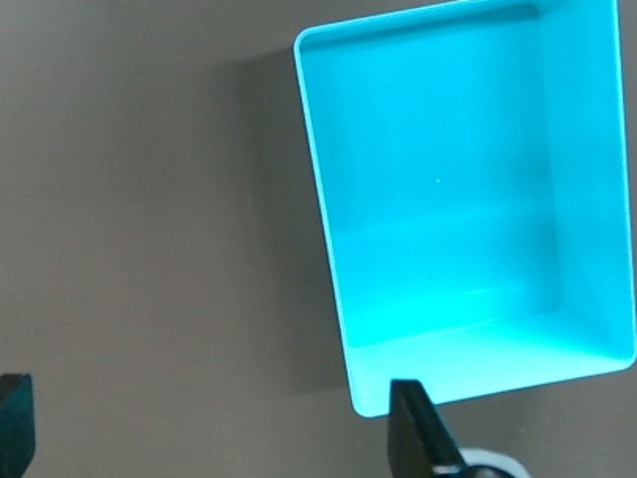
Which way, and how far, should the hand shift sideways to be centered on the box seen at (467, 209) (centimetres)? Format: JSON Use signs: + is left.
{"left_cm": -20.6}
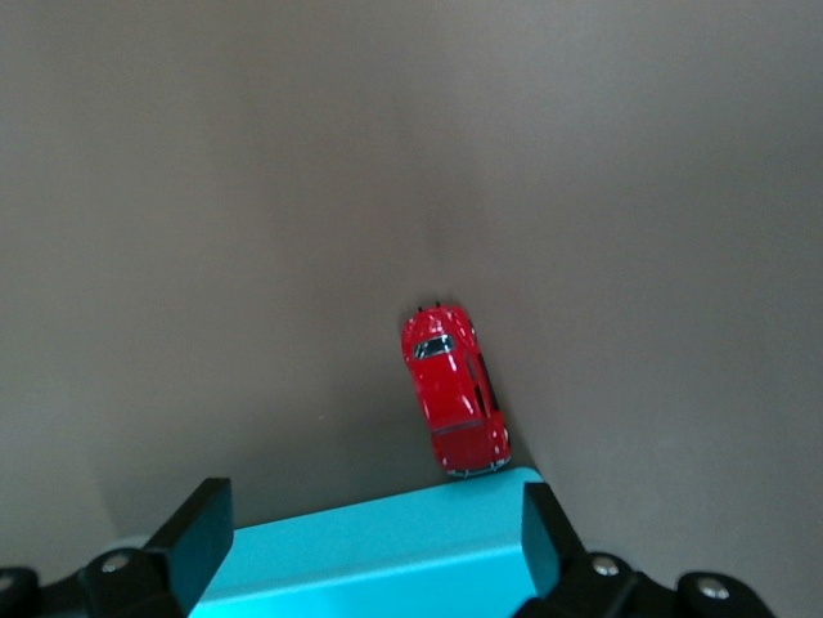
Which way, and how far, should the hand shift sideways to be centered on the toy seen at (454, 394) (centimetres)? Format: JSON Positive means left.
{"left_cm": -3.2}
